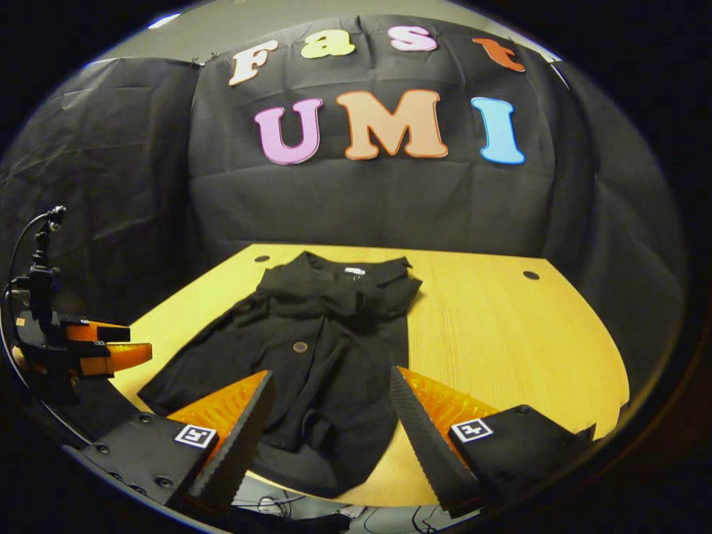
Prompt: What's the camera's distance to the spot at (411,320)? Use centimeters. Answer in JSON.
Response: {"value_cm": 40.2}

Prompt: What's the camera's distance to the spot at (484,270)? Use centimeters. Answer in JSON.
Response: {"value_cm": 61.9}

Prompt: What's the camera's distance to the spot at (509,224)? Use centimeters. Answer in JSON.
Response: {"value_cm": 75.9}

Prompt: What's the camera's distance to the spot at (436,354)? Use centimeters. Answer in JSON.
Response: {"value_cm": 31.7}

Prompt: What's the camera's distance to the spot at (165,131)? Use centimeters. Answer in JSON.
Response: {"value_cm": 69.0}

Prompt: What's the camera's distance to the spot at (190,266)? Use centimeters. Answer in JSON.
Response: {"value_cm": 104.5}

